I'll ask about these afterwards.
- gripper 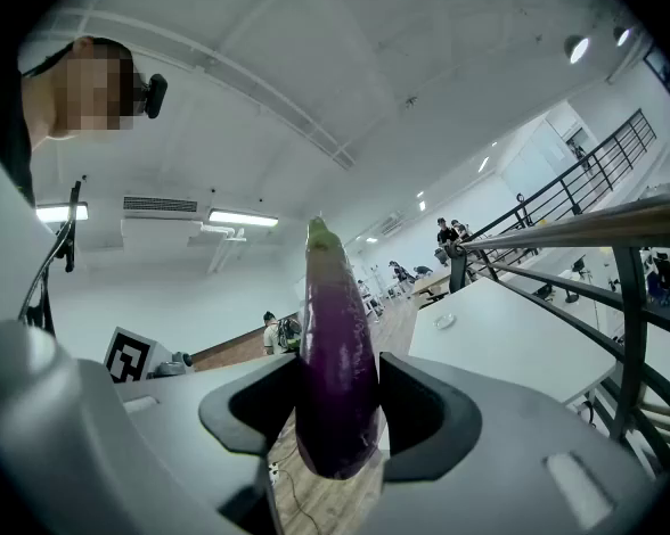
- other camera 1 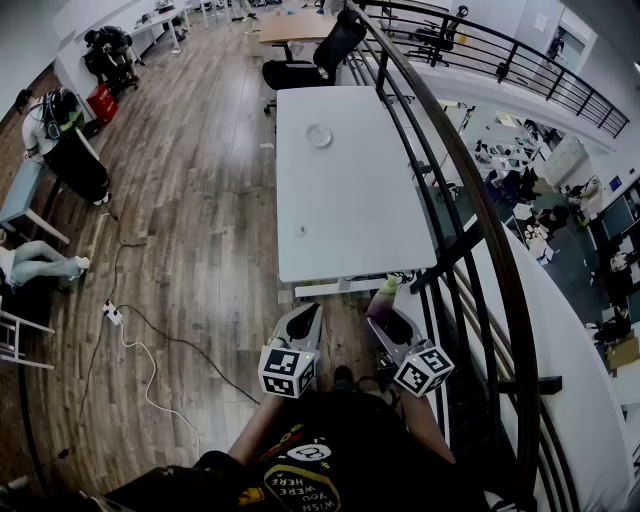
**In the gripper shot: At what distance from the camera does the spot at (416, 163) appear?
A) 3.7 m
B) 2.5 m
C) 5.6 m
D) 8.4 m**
B)

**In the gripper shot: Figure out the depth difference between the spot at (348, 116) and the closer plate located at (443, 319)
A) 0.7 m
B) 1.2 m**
B)

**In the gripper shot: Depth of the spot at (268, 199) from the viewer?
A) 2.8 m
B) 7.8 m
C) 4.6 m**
A)

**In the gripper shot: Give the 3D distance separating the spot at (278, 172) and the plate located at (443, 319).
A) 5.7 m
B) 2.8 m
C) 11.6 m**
B)

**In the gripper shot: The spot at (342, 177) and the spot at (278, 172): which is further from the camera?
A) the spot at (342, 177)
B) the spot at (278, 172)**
A)

